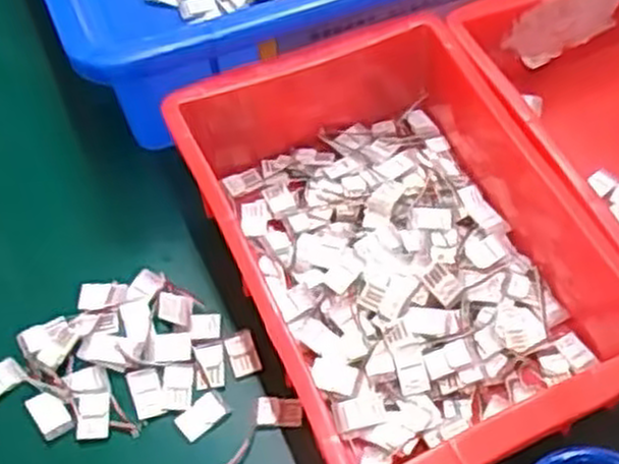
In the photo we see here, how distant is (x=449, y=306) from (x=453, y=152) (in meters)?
0.088

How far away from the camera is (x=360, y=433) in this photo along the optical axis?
312 millimetres

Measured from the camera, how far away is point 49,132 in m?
0.426

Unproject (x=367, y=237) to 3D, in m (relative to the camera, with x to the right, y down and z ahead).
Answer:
(0.026, 0.003, 0.354)

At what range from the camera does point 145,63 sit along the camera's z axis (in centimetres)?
33.5

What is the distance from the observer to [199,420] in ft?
1.075

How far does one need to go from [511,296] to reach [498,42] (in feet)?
0.408

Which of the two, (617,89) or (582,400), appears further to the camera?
(617,89)

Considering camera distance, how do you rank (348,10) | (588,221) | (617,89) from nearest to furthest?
(588,221)
(348,10)
(617,89)

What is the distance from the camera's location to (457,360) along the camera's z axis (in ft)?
1.038

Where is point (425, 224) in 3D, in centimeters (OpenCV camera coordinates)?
(5.1, -0.3, 35.7)

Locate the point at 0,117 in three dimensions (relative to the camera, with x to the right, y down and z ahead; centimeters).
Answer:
(-15.3, -5.7, 43.2)

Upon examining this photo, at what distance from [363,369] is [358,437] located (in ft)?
0.086

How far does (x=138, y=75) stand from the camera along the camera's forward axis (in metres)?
0.339

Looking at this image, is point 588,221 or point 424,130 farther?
point 424,130

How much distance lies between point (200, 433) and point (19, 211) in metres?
0.144

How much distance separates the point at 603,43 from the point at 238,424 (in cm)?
26.9

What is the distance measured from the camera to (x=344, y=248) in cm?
35.4

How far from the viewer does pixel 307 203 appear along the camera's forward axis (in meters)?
0.371

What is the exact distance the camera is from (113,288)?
1.171ft

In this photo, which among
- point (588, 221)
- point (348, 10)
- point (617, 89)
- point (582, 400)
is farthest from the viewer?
point (617, 89)

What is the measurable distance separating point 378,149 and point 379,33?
2.12 inches

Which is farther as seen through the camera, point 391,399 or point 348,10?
point 348,10
